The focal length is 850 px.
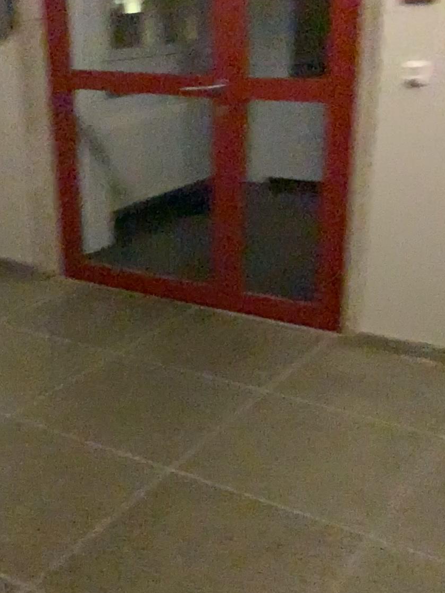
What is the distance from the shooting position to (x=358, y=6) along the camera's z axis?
11.0ft

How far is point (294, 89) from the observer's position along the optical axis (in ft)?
11.8

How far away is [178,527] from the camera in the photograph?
244cm

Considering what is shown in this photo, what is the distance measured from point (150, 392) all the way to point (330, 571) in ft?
4.00

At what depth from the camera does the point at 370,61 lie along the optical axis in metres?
3.41

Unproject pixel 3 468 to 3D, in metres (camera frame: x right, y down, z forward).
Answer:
(-0.72, 0.56, 2.74)

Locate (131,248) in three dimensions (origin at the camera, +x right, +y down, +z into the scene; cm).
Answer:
(-53, -28, 488)

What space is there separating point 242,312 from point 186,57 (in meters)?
1.56

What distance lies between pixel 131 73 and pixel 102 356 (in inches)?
58.2

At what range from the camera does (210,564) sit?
90.0 inches

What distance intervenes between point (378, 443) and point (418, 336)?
0.85 meters

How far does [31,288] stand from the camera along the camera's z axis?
4367 millimetres

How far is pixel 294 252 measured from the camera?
455 centimetres

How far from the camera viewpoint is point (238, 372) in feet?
11.3

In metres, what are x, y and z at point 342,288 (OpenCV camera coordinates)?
(0.53, -0.03, 3.76)

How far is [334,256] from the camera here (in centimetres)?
371
